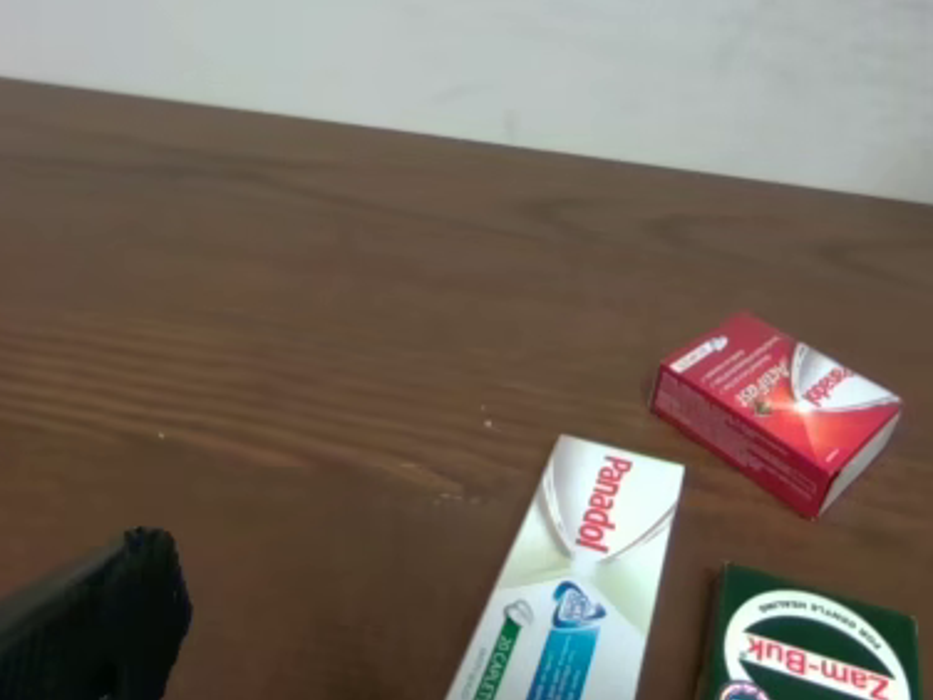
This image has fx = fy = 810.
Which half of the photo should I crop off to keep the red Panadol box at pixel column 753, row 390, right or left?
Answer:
left
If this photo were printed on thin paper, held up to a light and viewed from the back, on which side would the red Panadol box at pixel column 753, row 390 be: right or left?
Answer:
left
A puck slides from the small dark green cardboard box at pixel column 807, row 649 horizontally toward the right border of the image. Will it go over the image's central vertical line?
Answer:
no
